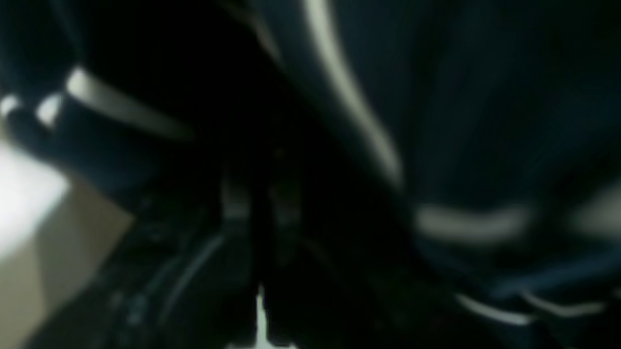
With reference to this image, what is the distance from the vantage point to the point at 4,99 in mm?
97

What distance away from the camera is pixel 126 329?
2.56 inches

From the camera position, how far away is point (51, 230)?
0.341 feet

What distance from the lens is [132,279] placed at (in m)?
0.072

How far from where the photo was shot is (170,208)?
0.087m

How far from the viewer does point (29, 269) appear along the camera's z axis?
10.1 cm

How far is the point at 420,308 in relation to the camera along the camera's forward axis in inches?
2.73

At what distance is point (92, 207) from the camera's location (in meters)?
0.109
